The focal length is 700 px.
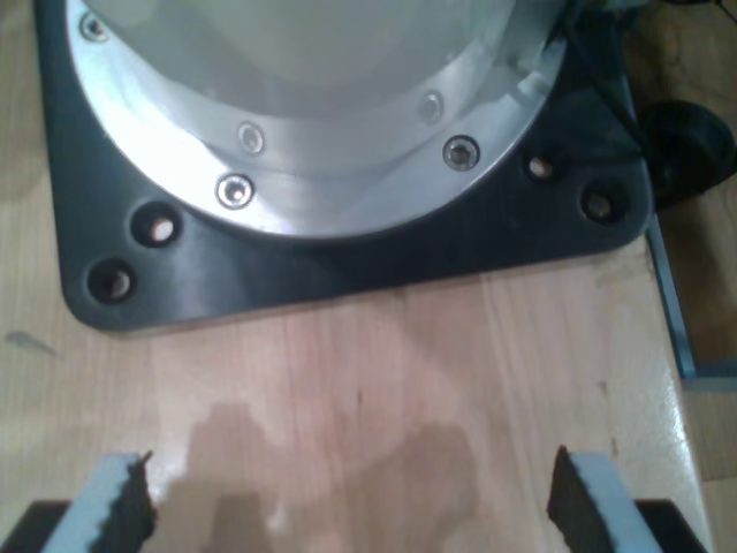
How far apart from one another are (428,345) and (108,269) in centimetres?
8.1

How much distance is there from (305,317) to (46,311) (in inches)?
2.55

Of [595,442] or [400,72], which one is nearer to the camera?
[400,72]

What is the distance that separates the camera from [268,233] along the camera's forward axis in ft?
0.54

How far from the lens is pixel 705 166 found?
0.17 m

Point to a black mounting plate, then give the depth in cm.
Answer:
(381, 258), 17.3 cm

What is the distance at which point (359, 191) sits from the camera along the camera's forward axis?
6.42 inches

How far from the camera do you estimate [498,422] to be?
171 mm

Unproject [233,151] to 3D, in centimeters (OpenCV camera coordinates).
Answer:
(-3.2, -3.0, 16.2)

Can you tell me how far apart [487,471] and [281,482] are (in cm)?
5.0

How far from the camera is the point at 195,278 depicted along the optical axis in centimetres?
17.3

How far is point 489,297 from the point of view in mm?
175

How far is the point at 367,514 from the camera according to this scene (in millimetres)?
168

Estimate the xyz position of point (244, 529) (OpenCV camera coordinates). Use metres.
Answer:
(-0.030, 0.059, 0.168)

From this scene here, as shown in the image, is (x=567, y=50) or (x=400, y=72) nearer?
(x=400, y=72)

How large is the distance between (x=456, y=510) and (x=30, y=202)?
0.432 feet

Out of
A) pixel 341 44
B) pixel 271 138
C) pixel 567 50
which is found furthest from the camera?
pixel 567 50

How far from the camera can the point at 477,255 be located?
0.17 m
